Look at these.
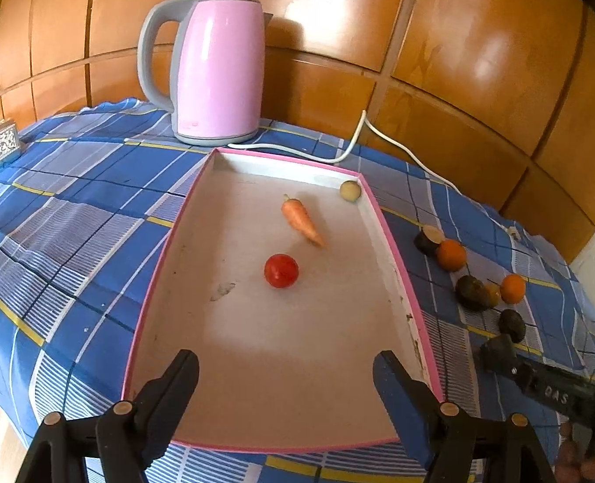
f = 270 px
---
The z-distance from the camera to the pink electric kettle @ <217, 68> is 302 mm.
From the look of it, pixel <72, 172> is 287 mm from the camera.
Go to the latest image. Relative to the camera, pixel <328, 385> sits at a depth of 154 mm.
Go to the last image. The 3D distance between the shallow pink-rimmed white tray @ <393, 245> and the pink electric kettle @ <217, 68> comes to 316 mm.
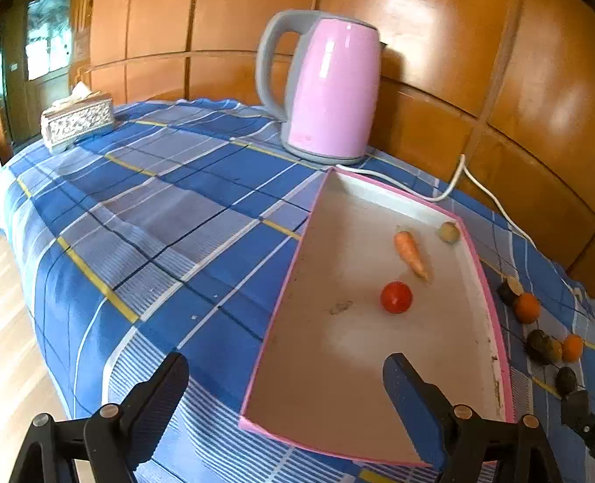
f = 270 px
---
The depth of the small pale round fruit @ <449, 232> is 299 mm.
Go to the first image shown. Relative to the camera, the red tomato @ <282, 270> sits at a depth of 192 mm.
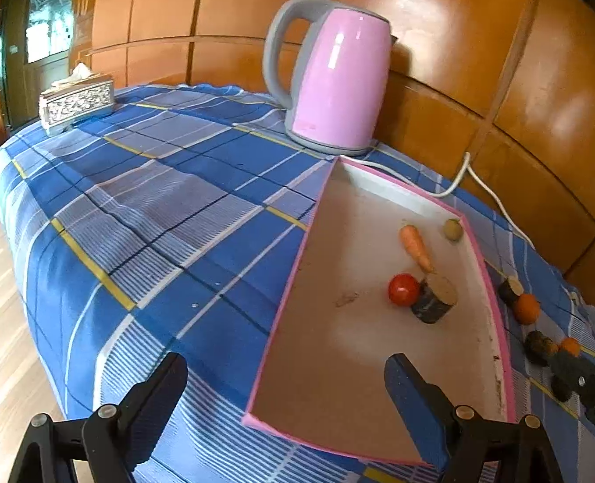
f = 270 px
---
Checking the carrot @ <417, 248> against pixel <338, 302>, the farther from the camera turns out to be the carrot @ <417, 248>.
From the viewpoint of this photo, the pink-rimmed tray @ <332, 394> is 137 mm away.
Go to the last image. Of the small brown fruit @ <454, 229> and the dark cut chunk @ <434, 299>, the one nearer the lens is the dark cut chunk.
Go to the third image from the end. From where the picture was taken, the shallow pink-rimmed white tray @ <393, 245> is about 236 mm away.
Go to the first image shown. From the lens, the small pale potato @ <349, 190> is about 314 mm away.
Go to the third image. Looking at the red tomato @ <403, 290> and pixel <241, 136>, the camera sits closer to the red tomato @ <403, 290>.
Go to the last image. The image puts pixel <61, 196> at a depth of 218 mm.
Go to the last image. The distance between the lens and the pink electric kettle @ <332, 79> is 327 mm.
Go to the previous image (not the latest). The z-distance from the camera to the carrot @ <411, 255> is 249 mm.
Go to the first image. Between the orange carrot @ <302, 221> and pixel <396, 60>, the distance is 402 mm.
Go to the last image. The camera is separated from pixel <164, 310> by 154 mm.
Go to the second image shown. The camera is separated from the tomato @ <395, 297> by 191 mm.
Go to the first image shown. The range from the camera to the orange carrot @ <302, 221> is 253 mm.
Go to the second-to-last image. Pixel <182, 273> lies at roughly 197 mm from the camera.
